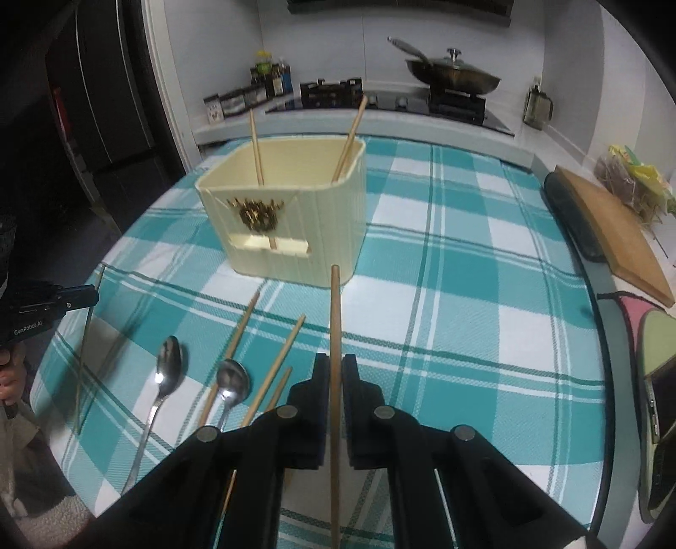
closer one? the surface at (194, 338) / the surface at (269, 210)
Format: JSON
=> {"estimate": "surface at (269, 210)"}
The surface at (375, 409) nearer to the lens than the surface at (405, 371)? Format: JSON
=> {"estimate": true}
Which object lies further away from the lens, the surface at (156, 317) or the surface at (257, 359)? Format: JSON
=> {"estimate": "surface at (156, 317)"}
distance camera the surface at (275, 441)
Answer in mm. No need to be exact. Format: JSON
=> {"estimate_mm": 61}
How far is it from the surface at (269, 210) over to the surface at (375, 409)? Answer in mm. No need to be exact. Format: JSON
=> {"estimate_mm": 188}
